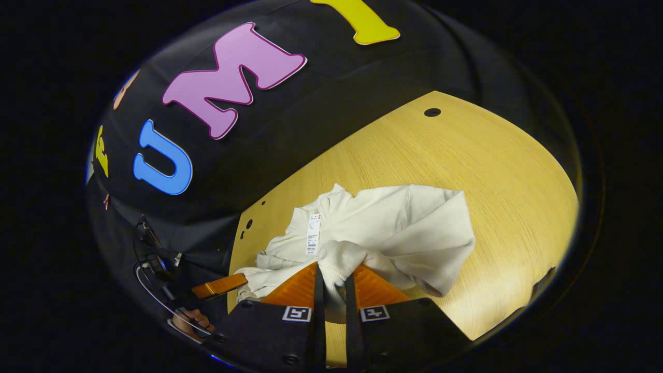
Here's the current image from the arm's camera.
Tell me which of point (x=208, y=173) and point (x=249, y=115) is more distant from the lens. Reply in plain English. Of point (x=208, y=173) and point (x=249, y=115), the one with the larger depth is point (x=208, y=173).
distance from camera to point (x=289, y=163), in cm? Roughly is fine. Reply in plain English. The picture puts point (x=289, y=163) at a depth of 57 cm.
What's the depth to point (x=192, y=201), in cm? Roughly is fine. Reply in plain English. The range from the camera to point (x=192, y=201) is 51 cm.
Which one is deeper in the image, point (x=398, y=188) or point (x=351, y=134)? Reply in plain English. Depth comparison of point (x=351, y=134) and point (x=398, y=188): the farther is point (x=351, y=134).
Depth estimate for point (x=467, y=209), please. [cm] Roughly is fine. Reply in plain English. Looking through the camera, point (x=467, y=209) is about 19 cm away.
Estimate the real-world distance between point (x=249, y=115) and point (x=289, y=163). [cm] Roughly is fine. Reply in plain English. Point (x=289, y=163) lies at a distance from point (x=249, y=115) of about 26 cm.
